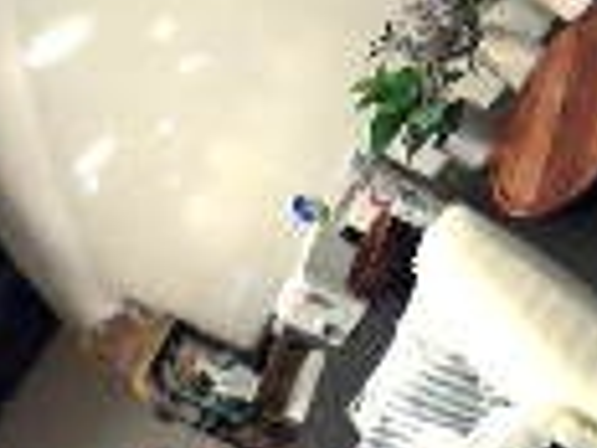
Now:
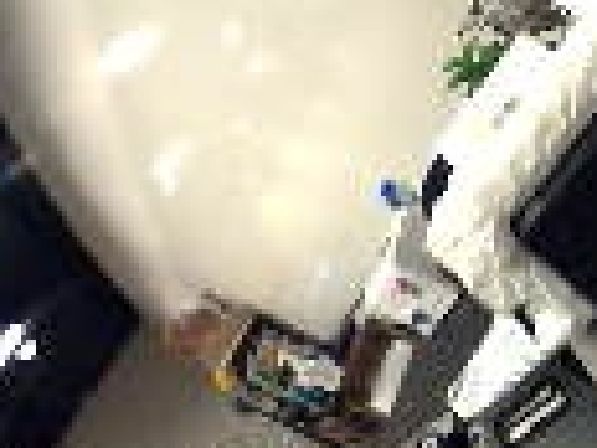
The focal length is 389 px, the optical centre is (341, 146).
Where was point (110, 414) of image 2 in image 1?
[31, 420]
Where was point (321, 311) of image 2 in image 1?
[241, 318]
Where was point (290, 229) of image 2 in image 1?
[211, 235]
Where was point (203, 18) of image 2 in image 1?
[133, 15]
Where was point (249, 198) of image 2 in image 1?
[171, 202]
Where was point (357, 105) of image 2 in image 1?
[281, 115]
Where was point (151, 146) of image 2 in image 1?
[76, 144]
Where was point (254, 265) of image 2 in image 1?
[175, 270]
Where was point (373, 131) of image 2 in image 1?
[294, 137]
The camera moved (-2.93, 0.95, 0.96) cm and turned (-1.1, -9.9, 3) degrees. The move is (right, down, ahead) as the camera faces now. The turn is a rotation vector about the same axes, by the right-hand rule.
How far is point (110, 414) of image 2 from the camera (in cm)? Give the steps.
In image 1: (31, 420)
Lens distortion: too large to triangulate
Depth by eye ≈ 454.3 cm
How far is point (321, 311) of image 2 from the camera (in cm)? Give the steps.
In image 1: (241, 318)
Lens distortion: too large to triangulate
Depth by eye ≈ 207.8 cm
